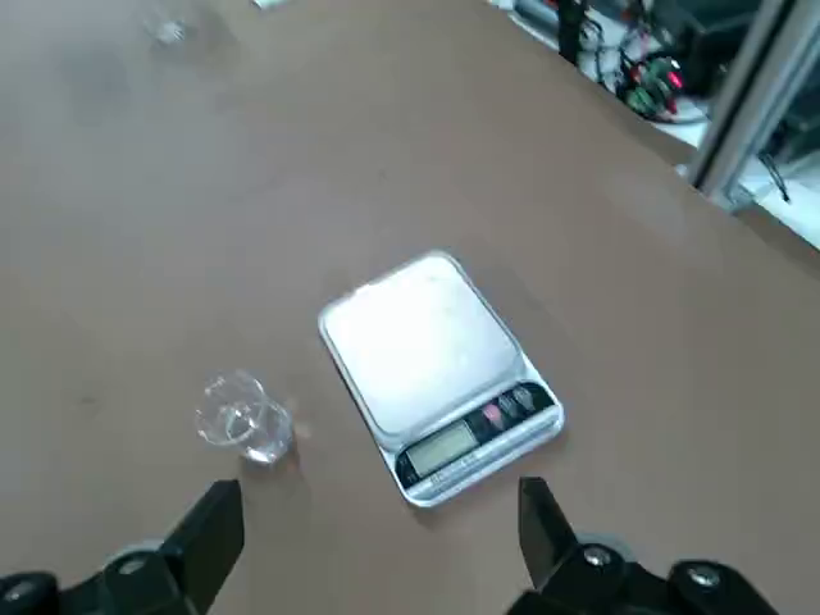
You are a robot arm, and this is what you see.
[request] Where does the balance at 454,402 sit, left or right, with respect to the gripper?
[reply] Looks like right.
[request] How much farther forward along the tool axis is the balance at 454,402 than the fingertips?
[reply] About 24.6cm.
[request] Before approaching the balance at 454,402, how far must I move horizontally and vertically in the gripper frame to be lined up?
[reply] It's 4.2cm to the right and 5.1cm down in the gripper's frame.
